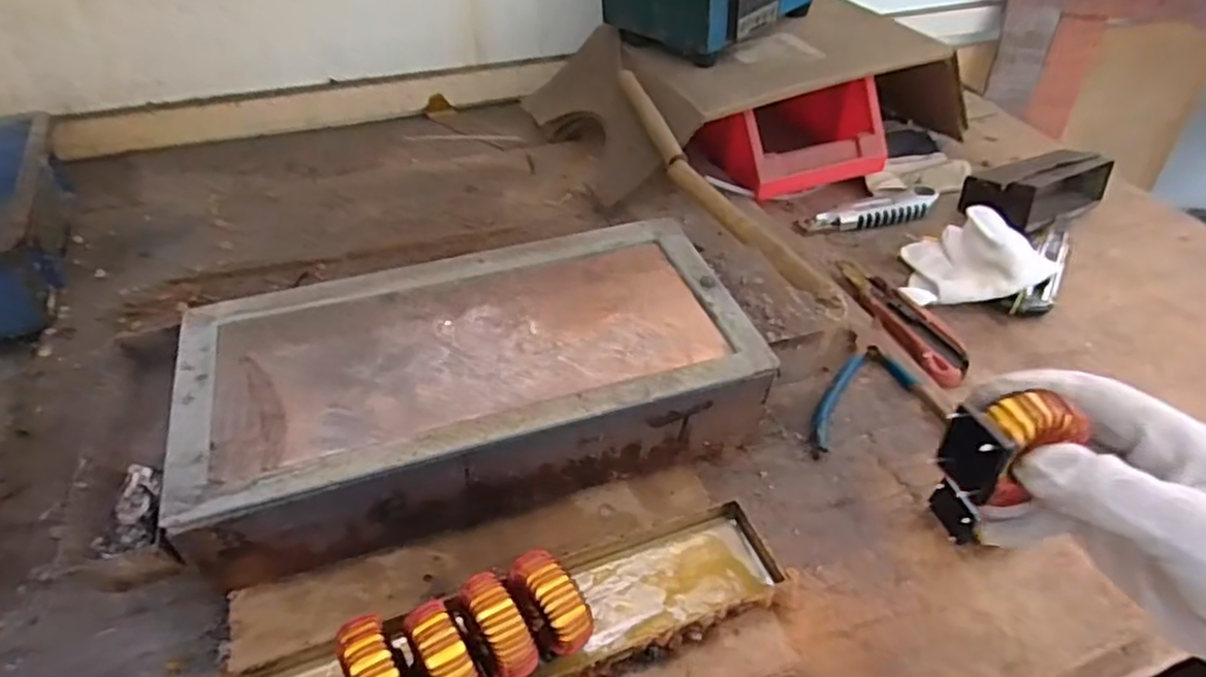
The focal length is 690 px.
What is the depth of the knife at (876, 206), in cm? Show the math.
Edge pixels: (799, 228), (938, 196)
Physical size across the line of sight ~ 14.9 cm
Apparent size = sqrt((938 - 799)**2 + (228 - 196)**2) = 143 px
Depth = focal length * physical size / apparent size = 690 * 14.9 / 143 = 71.9 cm
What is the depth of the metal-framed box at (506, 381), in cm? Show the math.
Edge pixels: (158, 510), (776, 354)
Physical size across the line of sight ~ 41.3 cm
Apparent size = sqrt((776 - 158)**2 + (510 - 354)**2) = 637 px
Depth = focal length * physical size / apparent size = 690 * 41.3 / 637 = 44.7 cm
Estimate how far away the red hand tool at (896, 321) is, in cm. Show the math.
Edge pixels: (839, 260), (961, 384)
Physical size across the line of sight ~ 14.8 cm
Apparent size = sqrt((961 - 839)**2 + (384 - 260)**2) = 174 px
Depth = focal length * physical size / apparent size = 690 * 14.8 / 174 = 58.7 cm
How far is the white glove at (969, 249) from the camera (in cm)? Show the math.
Edge pixels: (906, 296), (1023, 236)
Physical size across the line of sight ~ 11.9 cm
Apparent size = sqrt((1023 - 906)**2 + (296 - 236)**2) = 131 px
Depth = focal length * physical size / apparent size = 690 * 11.9 / 131 = 62.7 cm
